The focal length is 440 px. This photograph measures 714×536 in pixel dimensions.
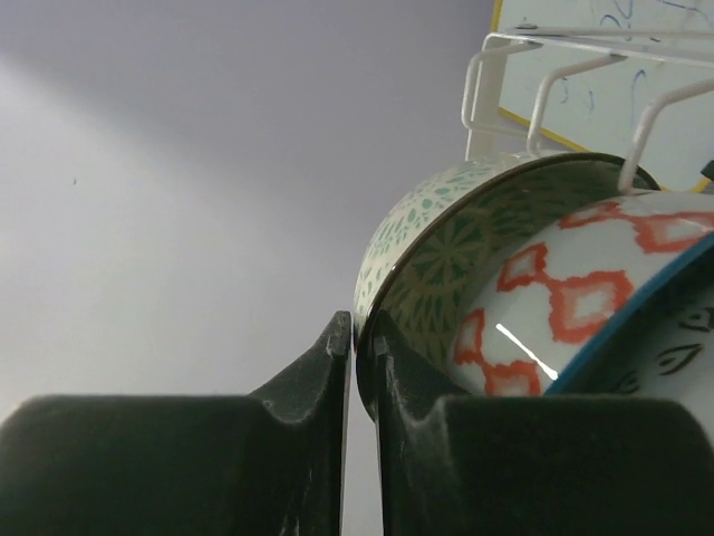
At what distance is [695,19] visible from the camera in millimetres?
276

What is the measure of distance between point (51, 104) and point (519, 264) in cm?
66.8

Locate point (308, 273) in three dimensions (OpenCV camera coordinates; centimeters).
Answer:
(-6.4, -0.1, 50.2)

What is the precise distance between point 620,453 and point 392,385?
0.056 m

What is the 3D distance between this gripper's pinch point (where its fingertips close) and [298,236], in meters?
0.364

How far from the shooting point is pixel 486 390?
9.5 cm

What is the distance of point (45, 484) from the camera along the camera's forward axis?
0.031 metres

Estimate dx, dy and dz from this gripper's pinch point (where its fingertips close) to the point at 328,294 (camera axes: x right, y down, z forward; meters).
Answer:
(-0.040, 0.007, 0.349)

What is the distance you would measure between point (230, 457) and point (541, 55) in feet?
1.366

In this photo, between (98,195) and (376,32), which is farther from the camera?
(98,195)

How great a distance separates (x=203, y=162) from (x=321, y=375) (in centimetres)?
49.2

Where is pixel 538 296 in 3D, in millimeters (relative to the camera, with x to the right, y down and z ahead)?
(37, 5, 94)

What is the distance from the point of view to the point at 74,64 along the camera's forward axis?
1.788 ft

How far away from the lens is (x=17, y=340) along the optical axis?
1.971 feet

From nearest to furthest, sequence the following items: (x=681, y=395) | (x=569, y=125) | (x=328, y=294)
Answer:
(x=681, y=395), (x=569, y=125), (x=328, y=294)

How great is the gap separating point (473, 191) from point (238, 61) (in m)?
0.472

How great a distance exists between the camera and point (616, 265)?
3.38 inches

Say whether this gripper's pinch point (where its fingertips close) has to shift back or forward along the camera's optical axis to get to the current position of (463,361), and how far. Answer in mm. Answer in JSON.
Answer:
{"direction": "back", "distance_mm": 45}

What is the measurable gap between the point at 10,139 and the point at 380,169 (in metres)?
0.505

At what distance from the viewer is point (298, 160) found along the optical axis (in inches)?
19.47

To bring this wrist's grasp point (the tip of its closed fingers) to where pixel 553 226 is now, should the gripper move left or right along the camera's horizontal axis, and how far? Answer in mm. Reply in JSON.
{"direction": "right", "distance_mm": 48}

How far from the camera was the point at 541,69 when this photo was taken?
0.373 metres

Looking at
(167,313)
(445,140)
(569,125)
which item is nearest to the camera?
(569,125)

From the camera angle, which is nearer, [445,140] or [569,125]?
[569,125]

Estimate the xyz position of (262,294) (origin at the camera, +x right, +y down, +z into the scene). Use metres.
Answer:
(-0.120, 0.024, 0.517)

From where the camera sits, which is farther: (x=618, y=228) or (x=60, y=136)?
(x=60, y=136)

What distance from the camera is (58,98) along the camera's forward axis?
0.555 metres
